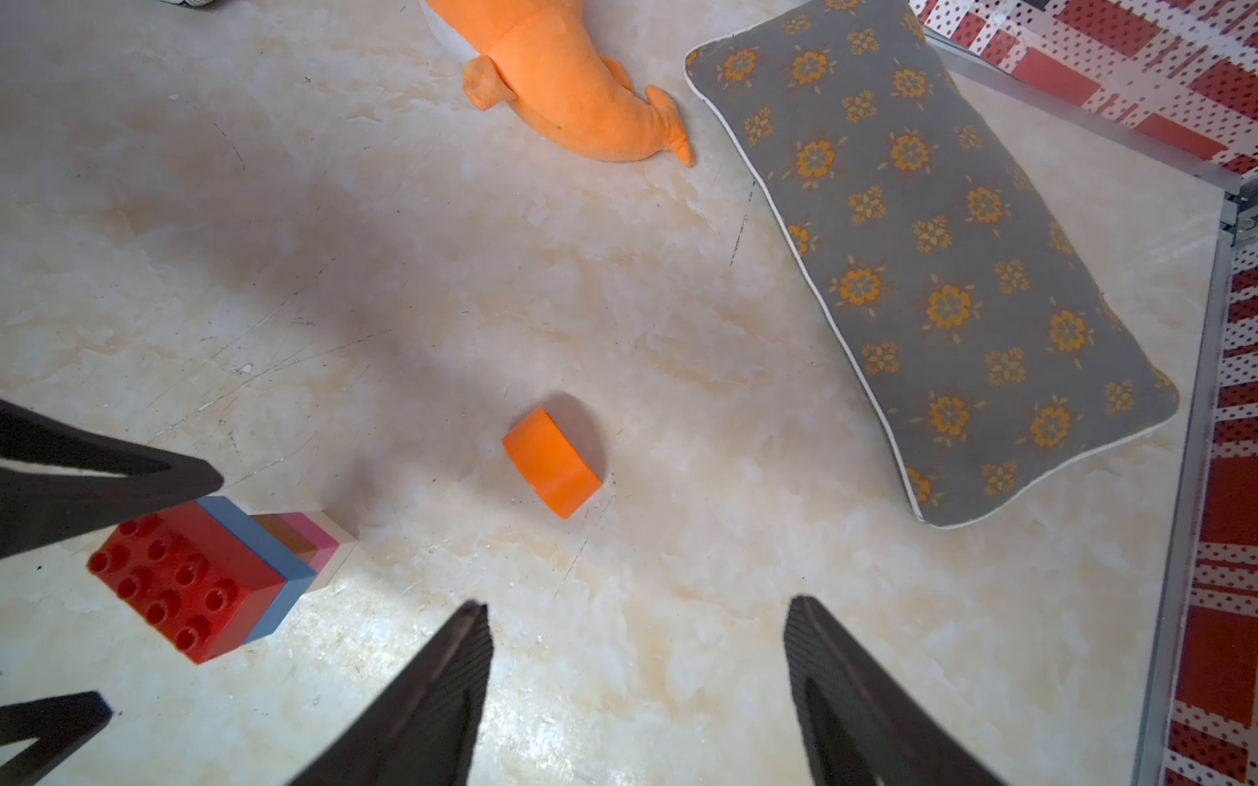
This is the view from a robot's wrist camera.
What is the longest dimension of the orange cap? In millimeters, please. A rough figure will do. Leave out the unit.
60
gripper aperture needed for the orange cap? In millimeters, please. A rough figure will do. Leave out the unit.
31
